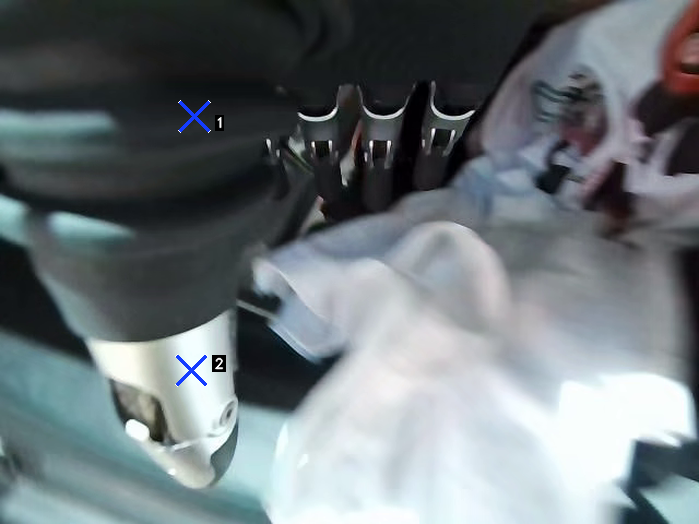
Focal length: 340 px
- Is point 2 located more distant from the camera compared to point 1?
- yes
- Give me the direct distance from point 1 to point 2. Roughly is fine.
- 52 millimeters
